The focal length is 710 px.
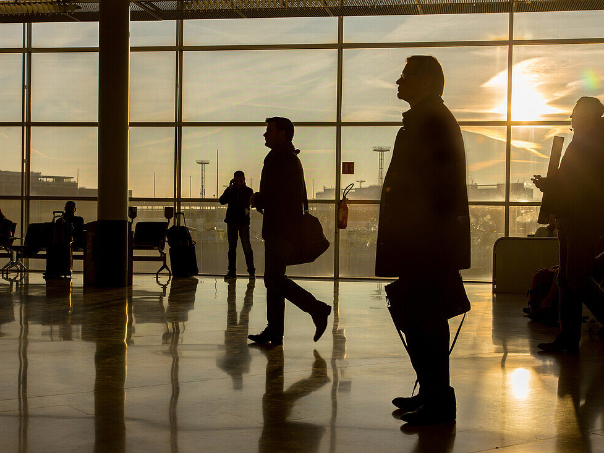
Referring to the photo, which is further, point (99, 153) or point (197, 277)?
point (197, 277)

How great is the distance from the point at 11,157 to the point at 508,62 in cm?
923

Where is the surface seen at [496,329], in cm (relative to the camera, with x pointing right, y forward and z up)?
(164, 594, -87)

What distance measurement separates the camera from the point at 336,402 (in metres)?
3.26

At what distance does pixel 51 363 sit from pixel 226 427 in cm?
171

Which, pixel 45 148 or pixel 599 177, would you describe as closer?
pixel 599 177

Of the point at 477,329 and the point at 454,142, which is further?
the point at 477,329

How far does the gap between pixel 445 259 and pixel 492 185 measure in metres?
9.46

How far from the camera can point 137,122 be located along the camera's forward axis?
42.8ft

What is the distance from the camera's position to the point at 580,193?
4.53 meters

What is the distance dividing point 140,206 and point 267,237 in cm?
866

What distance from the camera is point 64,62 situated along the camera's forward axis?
1333 cm

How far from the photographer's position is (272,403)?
3222 mm

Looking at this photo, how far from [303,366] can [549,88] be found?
938 centimetres

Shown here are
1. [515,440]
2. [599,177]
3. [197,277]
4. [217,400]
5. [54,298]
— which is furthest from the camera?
[197,277]

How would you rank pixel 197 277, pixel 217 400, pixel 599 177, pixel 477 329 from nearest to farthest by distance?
pixel 217 400, pixel 599 177, pixel 477 329, pixel 197 277

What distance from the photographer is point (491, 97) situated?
12.1 metres

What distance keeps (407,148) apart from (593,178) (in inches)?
82.4

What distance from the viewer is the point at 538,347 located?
16.1ft

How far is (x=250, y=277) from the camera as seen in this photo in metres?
11.3

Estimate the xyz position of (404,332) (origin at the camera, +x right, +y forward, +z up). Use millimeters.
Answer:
(441, 3029, -454)

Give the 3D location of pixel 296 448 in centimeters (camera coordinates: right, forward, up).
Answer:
(-2, 253, -80)

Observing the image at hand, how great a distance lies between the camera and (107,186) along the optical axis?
9250mm
